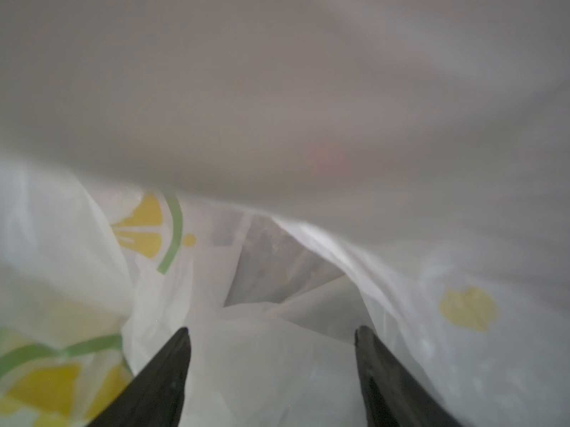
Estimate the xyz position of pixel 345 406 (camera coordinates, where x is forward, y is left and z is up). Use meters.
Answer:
(0.167, -0.040, -0.122)

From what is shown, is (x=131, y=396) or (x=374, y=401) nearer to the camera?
(x=131, y=396)

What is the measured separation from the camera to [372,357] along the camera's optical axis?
3.25 inches

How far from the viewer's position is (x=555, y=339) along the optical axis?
6.00 inches

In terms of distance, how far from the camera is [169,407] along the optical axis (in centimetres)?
8.0

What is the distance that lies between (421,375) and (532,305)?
8.0 cm

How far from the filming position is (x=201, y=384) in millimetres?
194

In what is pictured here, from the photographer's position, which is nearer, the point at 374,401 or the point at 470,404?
the point at 374,401

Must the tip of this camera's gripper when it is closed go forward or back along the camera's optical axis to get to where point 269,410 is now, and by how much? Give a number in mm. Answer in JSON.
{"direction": "forward", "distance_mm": 83}

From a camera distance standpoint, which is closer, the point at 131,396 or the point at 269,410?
the point at 131,396

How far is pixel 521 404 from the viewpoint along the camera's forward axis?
0.488 feet

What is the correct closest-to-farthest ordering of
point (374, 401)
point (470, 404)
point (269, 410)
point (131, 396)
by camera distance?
1. point (131, 396)
2. point (374, 401)
3. point (470, 404)
4. point (269, 410)

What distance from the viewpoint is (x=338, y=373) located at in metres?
0.173

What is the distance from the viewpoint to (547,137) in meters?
0.186

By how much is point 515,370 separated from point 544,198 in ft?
0.354

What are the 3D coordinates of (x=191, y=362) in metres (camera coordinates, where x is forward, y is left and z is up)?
(0.199, 0.079, -0.116)

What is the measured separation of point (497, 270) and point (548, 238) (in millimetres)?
37

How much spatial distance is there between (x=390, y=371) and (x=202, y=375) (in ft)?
0.578

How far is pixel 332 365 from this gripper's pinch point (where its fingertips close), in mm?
102

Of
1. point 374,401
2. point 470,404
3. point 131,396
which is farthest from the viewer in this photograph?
point 470,404

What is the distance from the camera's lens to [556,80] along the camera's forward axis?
196mm

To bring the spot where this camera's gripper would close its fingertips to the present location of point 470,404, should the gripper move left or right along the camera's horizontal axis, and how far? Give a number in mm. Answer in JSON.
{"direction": "right", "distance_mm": 117}

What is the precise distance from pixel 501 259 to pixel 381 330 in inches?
3.61

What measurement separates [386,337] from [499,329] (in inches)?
2.64

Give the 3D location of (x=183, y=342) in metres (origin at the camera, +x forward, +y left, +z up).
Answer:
(0.087, 0.038, -0.044)

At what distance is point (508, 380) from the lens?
153 millimetres

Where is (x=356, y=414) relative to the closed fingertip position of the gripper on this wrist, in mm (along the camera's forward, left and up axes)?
(69, -51, -77)
